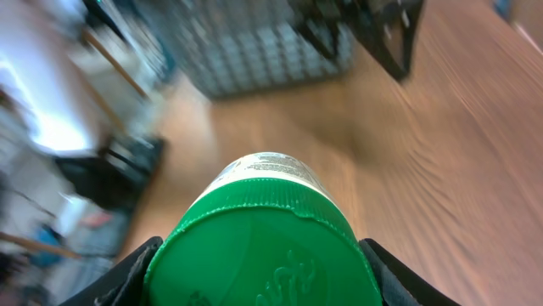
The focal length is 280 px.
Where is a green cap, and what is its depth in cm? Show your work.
Pixel: (259, 250)
Endpoints: (165, 241), (356, 241)
Size in pixels = 356 - 165 = 191 px
Real size ≈ 5.0 cm
Distance = focal length * real size / size in pixels = 280 * 5.0 / 191 = 7.3 cm
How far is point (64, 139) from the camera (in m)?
0.34
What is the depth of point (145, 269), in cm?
7.4
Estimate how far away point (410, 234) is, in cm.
36.6
